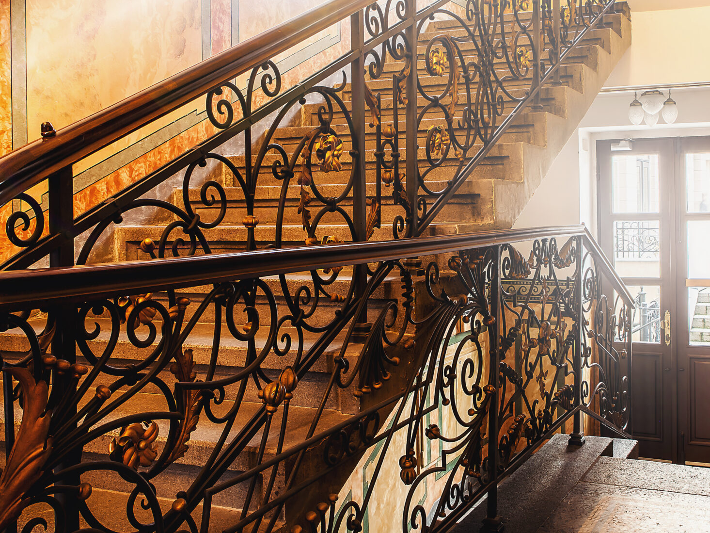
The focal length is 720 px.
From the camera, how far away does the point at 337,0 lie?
6.51 ft

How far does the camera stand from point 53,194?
1.27 meters

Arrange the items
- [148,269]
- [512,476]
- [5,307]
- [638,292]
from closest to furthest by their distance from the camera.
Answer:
1. [5,307]
2. [148,269]
3. [512,476]
4. [638,292]

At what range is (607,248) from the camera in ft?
21.7

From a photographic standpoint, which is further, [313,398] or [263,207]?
[263,207]

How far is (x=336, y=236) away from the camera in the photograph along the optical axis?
9.29 ft

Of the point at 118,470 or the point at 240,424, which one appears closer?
the point at 118,470

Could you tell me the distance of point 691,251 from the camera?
6.31m

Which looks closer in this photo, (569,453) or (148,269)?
(148,269)

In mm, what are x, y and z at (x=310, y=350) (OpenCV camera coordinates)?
(-96, 191, 1717)

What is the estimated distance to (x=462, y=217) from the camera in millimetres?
2767

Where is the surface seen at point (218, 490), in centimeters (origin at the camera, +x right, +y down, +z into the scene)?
(-24, 40, 139)

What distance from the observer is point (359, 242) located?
173cm

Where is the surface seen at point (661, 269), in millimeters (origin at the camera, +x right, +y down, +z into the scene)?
(2843, 35, 6418)

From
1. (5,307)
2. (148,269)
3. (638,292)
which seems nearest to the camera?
(5,307)

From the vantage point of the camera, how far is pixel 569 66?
357cm

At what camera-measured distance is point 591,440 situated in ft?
10.5

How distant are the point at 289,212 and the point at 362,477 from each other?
115 centimetres

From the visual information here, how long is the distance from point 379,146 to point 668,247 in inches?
197

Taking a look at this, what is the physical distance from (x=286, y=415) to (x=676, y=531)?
54.6 inches

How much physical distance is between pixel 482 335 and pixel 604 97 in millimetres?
2649

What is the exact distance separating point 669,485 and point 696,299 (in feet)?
13.8

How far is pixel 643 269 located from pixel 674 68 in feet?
8.78
